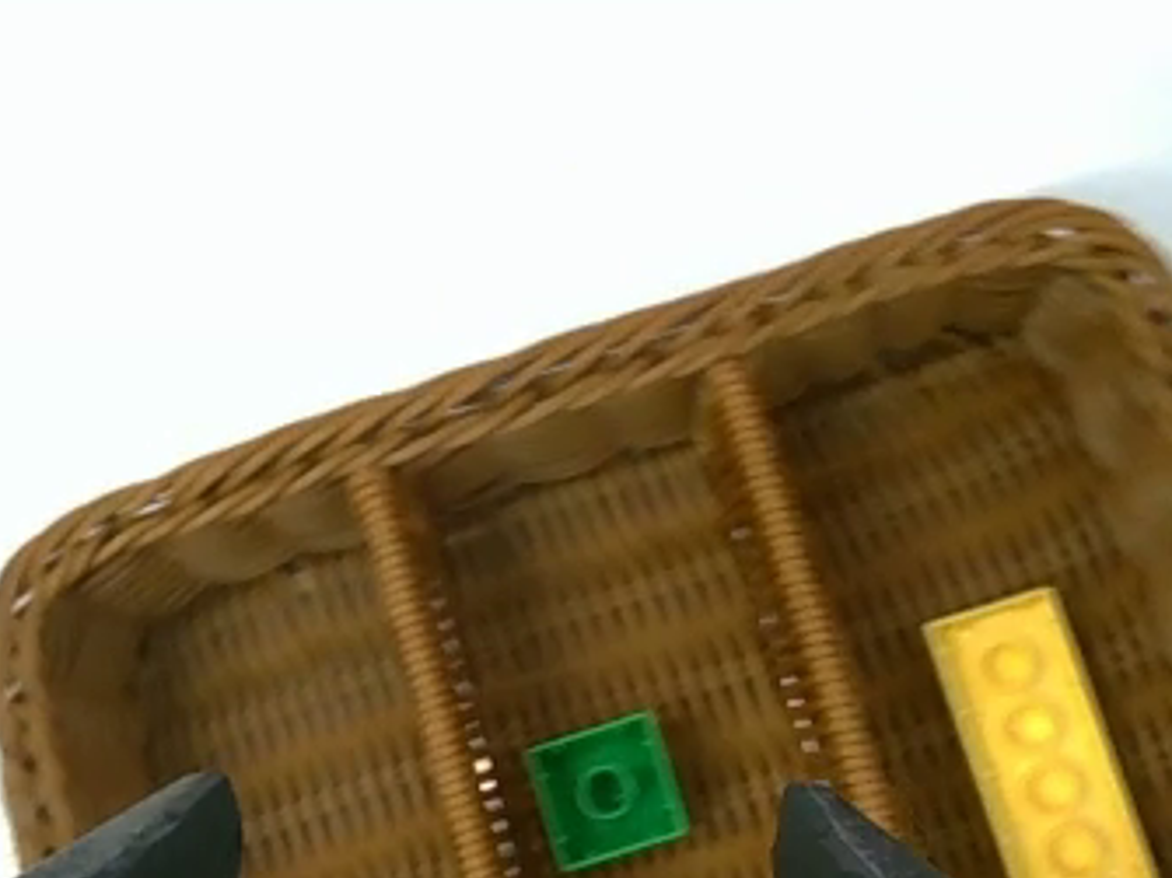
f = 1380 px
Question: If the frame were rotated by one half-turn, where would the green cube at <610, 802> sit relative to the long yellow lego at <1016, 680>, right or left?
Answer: Right

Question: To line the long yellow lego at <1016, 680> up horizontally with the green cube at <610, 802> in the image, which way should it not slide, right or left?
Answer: Right

